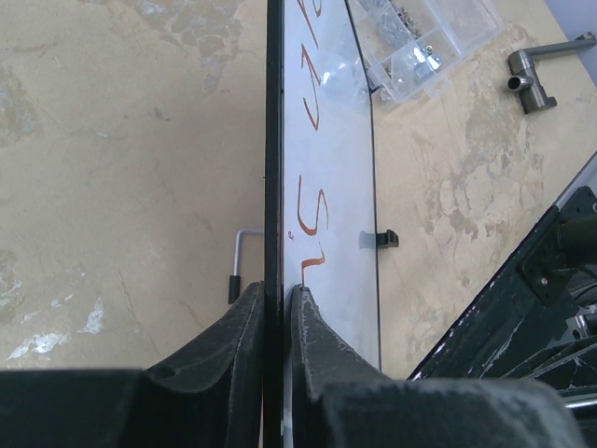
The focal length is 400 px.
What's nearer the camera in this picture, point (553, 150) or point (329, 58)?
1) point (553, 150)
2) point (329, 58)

2

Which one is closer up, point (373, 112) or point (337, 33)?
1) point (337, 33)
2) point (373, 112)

1

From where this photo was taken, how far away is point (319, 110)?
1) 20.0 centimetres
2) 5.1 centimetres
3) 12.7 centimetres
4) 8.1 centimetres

1

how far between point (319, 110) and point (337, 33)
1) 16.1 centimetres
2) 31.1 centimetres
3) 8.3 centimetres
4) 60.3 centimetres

3

